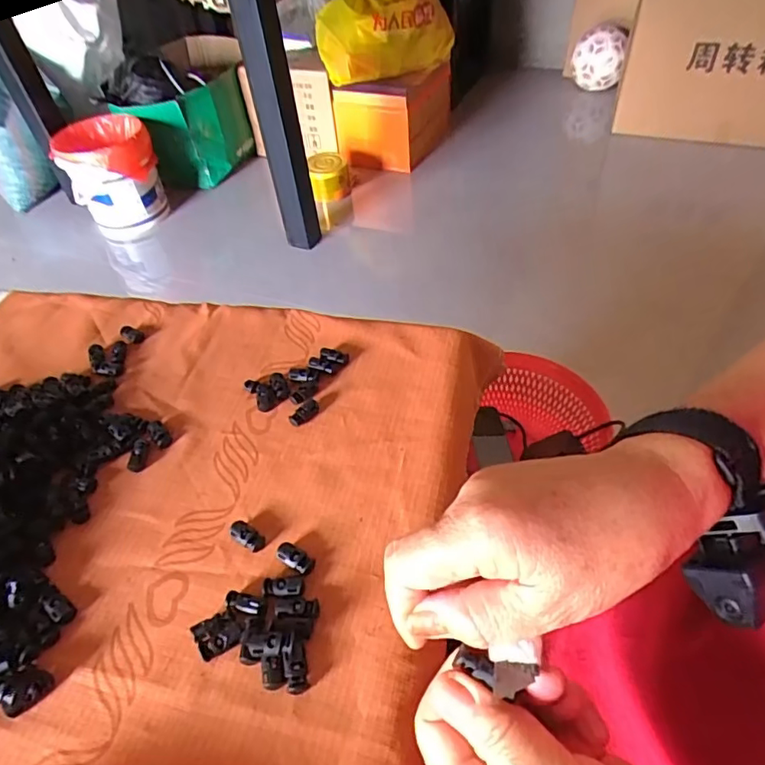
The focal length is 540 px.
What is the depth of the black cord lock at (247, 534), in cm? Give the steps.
Opposite edges: (231, 524), (264, 547)
Actual size ≈ 2.9 cm
Size in pixels = sqrt((264 - 231)^2 + (547 - 524)^2) = 40 px
Distance = focal length * actual size / size in pixels = 540 * 2.9 / 40 = 39.1 cm
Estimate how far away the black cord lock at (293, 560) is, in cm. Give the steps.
Opposite edges: (278, 546), (312, 571)
Actual size ≈ 2.9 cm
Size in pixels = sqrt((312 - 278)^2 + (571 - 546)^2) = 42 px
Distance = focal length * actual size / size in pixels = 540 * 2.9 / 42 = 37.3 cm
